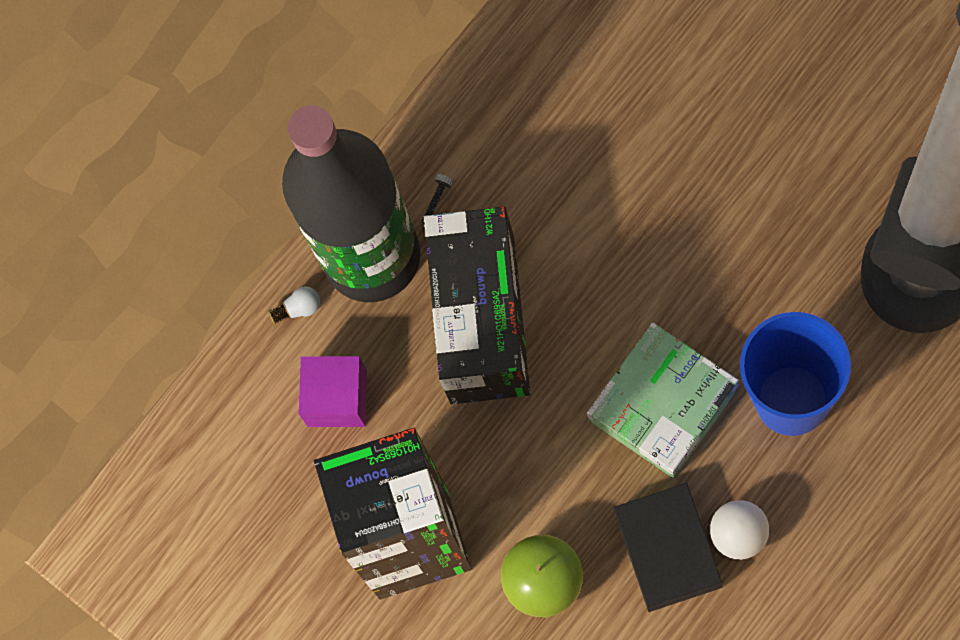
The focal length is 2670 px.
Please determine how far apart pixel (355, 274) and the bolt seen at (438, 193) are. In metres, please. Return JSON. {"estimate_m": 0.12}
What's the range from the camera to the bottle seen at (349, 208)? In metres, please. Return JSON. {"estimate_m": 1.84}
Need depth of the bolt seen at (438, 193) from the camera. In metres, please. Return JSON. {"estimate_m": 2.04}
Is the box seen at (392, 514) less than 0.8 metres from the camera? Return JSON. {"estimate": false}
